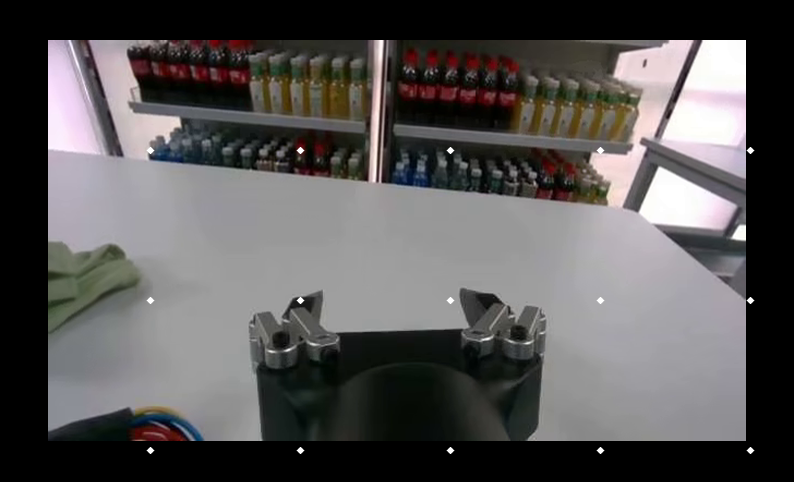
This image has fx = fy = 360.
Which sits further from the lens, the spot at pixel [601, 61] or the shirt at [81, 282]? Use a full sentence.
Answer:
Checking the shirt at [81, 282] against the spot at pixel [601, 61], the farther from the camera turns out to be the spot at pixel [601, 61].
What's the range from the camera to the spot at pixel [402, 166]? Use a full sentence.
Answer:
The camera is separated from the spot at pixel [402, 166] by 1.42 metres.
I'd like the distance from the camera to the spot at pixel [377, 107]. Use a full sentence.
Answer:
In this image, the depth of the spot at pixel [377, 107] is roughly 1.20 metres.
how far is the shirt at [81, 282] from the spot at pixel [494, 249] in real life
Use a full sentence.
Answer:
The direct distance between the spot at pixel [494, 249] and the shirt at [81, 282] works out to 0.42 metres.
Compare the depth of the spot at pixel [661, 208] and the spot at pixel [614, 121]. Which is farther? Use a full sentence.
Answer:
Of the two, the spot at pixel [661, 208] and the spot at pixel [614, 121], the farther is the spot at pixel [661, 208].
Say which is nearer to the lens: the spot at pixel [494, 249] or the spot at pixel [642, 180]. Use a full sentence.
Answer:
Weighing the spot at pixel [494, 249] against the spot at pixel [642, 180] for camera distance, the nearer is the spot at pixel [494, 249].
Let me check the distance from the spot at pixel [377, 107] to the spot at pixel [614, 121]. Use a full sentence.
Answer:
The actual distance between the spot at pixel [377, 107] and the spot at pixel [614, 121] is close to 0.85 metres.
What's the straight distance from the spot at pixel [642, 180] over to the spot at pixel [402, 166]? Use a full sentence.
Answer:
The segment joining the spot at pixel [642, 180] and the spot at pixel [402, 166] has a length of 0.83 metres.
